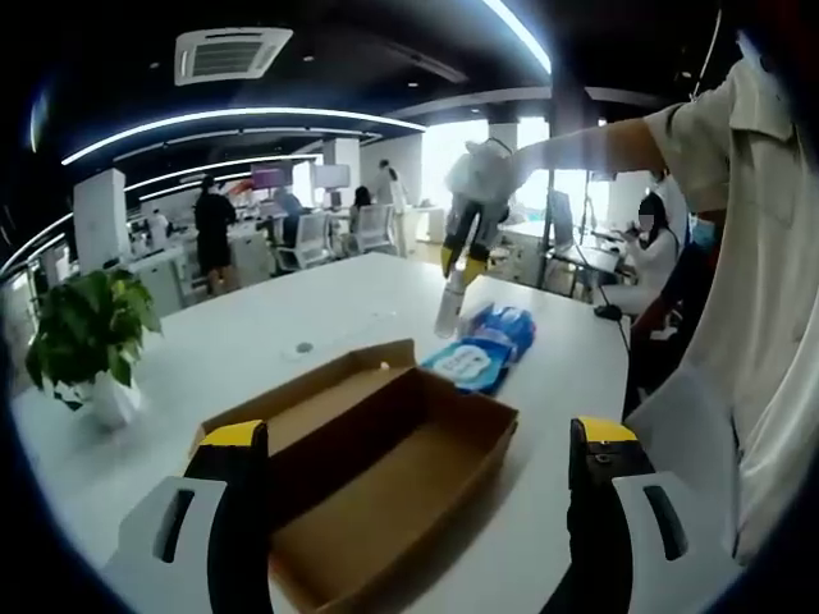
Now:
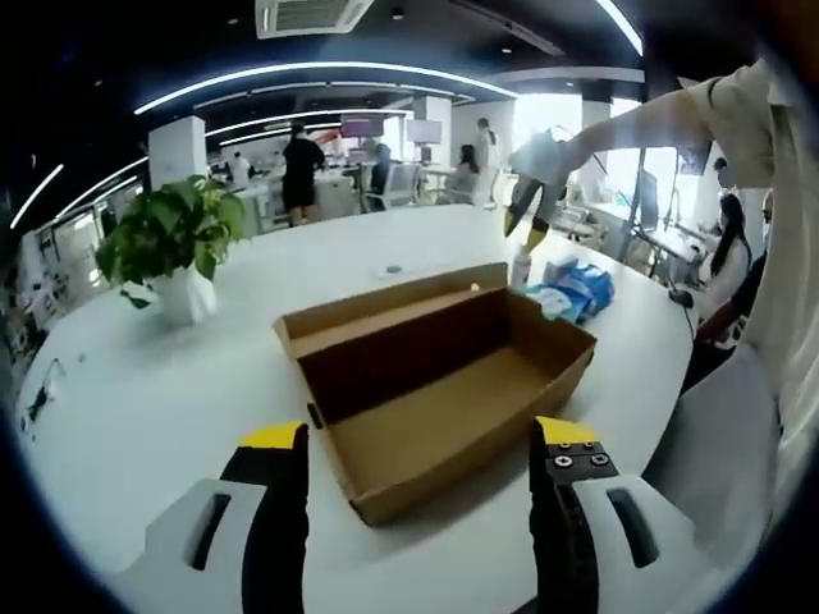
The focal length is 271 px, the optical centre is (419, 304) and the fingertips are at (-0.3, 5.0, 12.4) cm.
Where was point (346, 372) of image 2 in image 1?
[271, 487]
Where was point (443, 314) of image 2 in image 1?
[357, 409]
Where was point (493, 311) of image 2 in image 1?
[406, 393]
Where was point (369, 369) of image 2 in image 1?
[292, 479]
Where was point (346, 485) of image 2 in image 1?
[300, 607]
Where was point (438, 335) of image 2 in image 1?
[353, 432]
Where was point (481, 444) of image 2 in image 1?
[426, 536]
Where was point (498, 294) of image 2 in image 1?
[409, 374]
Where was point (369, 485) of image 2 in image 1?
[328, 593]
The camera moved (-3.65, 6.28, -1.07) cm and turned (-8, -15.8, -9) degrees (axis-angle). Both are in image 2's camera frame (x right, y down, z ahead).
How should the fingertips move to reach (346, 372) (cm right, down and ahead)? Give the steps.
Same point in image 1: (271, 487)
Lens distortion: too large to triangulate
Estimated depth: about 27.4 cm
Right of the camera: about -7.8 cm
Down from the camera: about 7.3 cm
Offset = (right, down, depth) - fingertips = (-7.8, 7.3, 27.4) - (-0.3, 5.0, 12.4) = (-7.5, 2.3, 15.0) cm
Between the fingers? no
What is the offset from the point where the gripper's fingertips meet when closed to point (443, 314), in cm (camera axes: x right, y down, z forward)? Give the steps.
Same point in image 1: (357, 409)
Lens distortion: too large to triangulate
Estimated depth: about 32.0 cm
Right of the camera = (x - centre x) * depth / focal length = (443 - 419) * 32.0 / 271 = 2.8 cm
Down from the camera = (y - centre y) * depth / focal length = (314 - 304) * 32.0 / 271 = 1.2 cm
Offset = (right, down, depth) - fingertips = (2.8, 1.2, 32.0) - (-0.3, 5.0, 12.4) = (3.1, -3.8, 19.6) cm
Between the fingers? no
